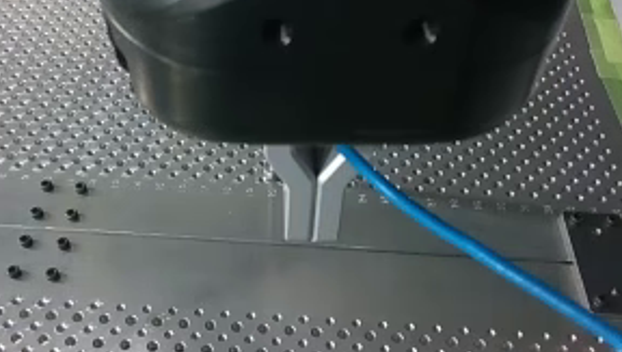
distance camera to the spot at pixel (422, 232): 56.0 centimetres
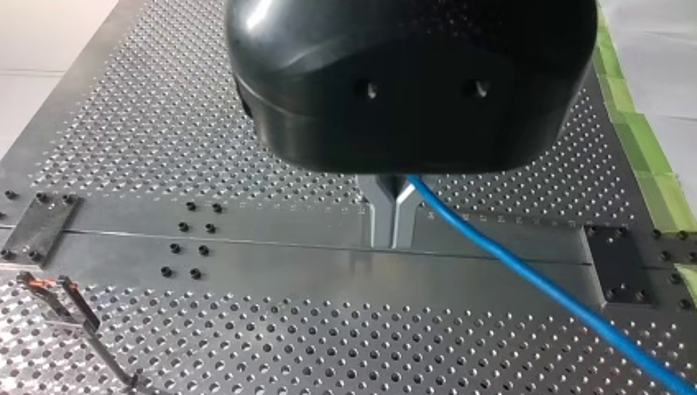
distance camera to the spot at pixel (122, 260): 52.8 centimetres
